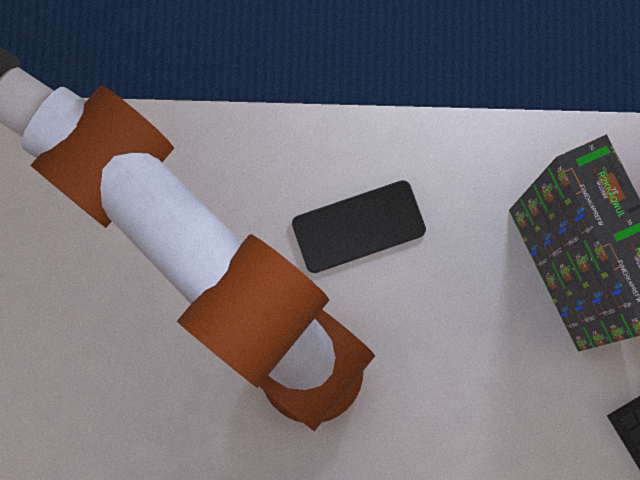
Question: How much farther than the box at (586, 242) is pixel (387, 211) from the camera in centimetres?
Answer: 25.8 cm

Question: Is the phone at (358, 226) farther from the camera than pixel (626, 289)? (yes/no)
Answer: yes

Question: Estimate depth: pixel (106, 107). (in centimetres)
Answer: 107.3 cm

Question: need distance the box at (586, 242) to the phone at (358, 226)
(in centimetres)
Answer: 34.1 cm

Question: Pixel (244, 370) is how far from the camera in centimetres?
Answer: 98.7 cm

